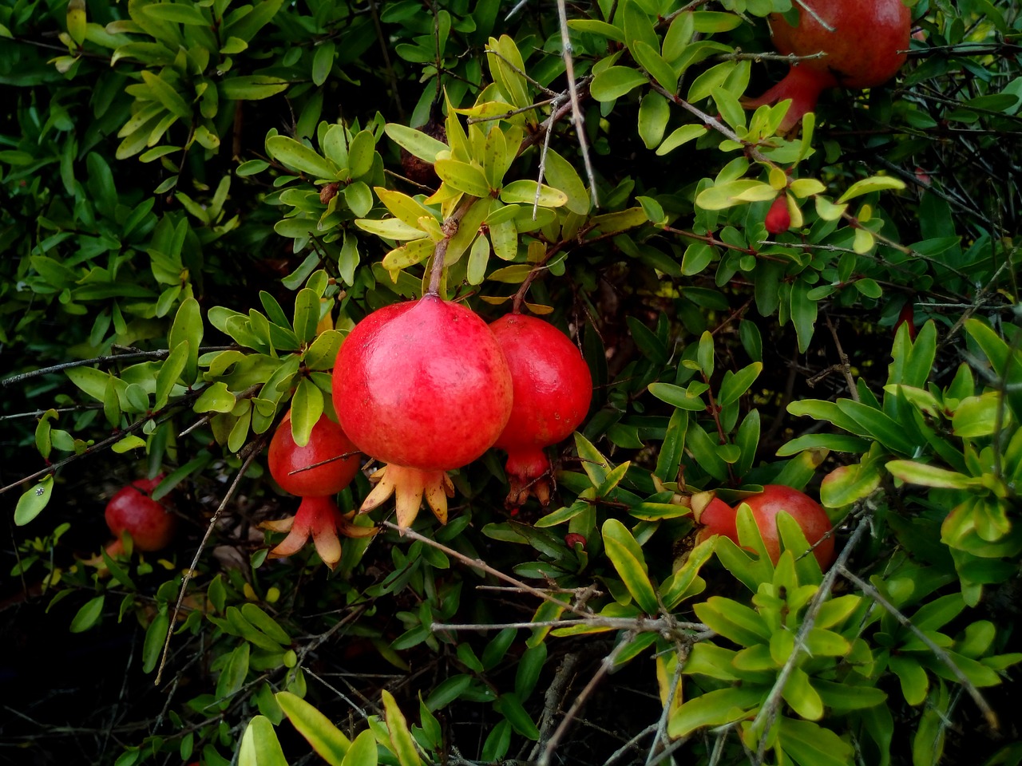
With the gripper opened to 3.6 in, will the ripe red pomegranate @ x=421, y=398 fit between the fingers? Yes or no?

Yes.

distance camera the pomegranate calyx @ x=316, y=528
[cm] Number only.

33.2

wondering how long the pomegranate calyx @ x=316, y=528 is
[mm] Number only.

40

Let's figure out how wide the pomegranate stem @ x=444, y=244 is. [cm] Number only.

0.3

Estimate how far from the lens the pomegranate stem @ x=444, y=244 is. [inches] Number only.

10.5

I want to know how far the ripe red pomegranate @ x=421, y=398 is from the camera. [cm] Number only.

24.3

